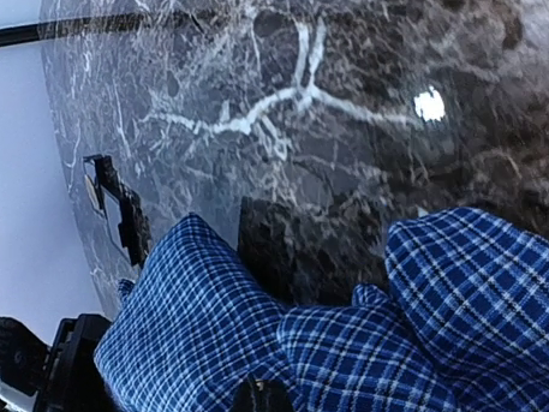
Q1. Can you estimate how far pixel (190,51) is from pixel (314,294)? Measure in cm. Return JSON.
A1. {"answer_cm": 13.7}

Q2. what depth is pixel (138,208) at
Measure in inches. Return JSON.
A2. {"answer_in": 13.4}

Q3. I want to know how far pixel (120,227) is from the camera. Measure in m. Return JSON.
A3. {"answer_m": 0.373}

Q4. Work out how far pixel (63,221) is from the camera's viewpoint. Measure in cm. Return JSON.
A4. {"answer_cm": 73.5}

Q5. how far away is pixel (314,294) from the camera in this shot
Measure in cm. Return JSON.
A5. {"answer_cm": 17.0}

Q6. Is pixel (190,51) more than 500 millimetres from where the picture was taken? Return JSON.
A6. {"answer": false}

